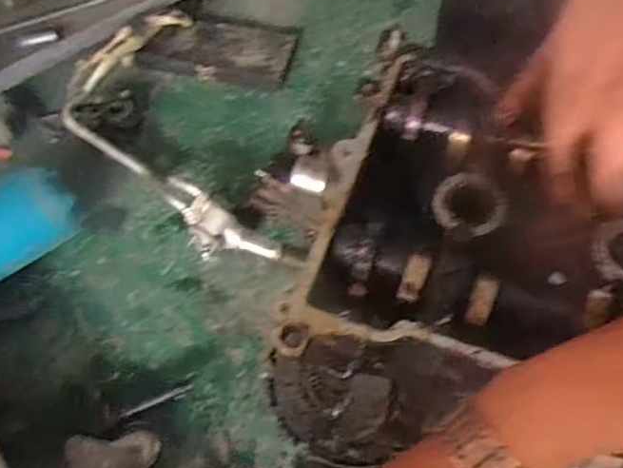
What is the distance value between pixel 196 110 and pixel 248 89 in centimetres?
12.1

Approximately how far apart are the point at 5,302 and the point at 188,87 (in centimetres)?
53.9

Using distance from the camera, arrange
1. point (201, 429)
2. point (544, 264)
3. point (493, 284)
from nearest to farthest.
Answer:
point (493, 284)
point (544, 264)
point (201, 429)

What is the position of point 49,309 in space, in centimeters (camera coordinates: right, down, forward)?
(-40.7, 11.8, 84.1)

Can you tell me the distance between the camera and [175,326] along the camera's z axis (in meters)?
0.859

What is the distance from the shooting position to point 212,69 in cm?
114.8

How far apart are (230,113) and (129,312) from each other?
454 mm

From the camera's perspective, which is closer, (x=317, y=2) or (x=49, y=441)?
(x=49, y=441)

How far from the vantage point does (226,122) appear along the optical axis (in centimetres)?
109.0

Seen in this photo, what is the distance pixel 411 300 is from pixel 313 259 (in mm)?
61

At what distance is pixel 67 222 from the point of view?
0.900m

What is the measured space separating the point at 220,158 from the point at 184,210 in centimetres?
18.8

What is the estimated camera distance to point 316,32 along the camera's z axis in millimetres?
1289

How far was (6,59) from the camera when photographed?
102.0 cm

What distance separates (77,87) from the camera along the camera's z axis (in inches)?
38.76

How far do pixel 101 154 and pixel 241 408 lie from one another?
49.9cm

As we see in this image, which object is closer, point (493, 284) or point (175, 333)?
point (493, 284)

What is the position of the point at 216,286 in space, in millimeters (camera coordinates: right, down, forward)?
(-158, 88, 905)

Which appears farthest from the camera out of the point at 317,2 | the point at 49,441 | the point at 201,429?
the point at 317,2

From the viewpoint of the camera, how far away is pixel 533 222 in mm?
316

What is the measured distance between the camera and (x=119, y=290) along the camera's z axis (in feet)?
2.922

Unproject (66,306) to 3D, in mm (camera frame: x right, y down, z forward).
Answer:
(-386, 114, 851)

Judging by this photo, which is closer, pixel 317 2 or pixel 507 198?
pixel 507 198
